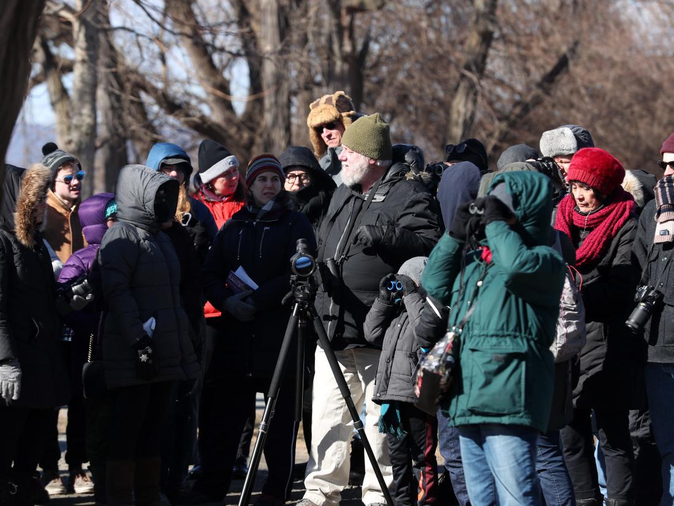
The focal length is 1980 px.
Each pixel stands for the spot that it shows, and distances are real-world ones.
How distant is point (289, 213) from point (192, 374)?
1544 millimetres

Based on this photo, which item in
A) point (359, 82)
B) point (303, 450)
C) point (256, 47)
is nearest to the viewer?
point (303, 450)

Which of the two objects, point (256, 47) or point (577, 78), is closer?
point (256, 47)

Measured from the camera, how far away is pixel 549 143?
1182 centimetres

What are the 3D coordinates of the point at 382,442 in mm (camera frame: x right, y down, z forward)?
(243, 1010, 10588)

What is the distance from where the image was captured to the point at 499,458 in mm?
7392

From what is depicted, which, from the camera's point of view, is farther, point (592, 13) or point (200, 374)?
point (592, 13)

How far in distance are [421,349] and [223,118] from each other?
88.8 ft

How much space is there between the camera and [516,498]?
7.38 m

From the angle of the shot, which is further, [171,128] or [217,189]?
[171,128]

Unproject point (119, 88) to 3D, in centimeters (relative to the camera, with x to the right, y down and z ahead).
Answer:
(-338, -256, 3080)

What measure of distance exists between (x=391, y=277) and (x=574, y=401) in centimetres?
113

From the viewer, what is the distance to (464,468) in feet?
25.5

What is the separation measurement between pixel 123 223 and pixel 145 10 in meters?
9.87

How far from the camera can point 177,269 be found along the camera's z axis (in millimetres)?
10353

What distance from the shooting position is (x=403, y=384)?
31.8 ft

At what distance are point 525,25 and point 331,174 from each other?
2645 centimetres

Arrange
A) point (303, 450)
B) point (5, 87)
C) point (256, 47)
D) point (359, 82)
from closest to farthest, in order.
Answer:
1. point (5, 87)
2. point (303, 450)
3. point (256, 47)
4. point (359, 82)

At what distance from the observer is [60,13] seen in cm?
2148

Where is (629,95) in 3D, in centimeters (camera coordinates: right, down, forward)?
(594, -320, 4033)

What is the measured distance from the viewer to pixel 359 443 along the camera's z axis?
523 inches

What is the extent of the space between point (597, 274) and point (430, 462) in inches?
51.1

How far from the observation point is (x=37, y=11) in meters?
5.89
